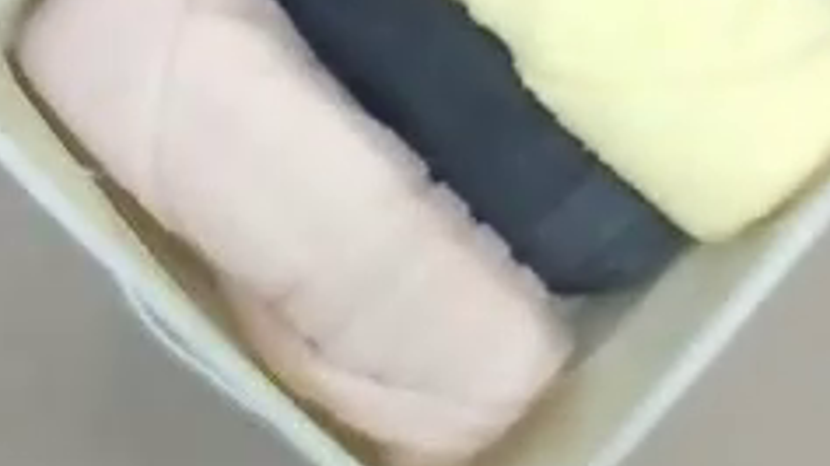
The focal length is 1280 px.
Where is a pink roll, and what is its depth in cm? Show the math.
Position in the image: (390, 313)
Edge pixels: (214, 265), (371, 121)
Size in the image = √((371 − 214)² + (265 − 121)²) = 213 px
Real size ≈ 6.8 cm
Distance = focal length × real size ÷ size in the image = 1280 × 6.8 ÷ 213 = 40.9 cm
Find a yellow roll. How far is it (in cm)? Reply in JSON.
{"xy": [656, 15], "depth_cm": 34.6}
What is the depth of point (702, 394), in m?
0.486
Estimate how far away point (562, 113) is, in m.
0.380
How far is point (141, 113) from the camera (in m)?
0.392
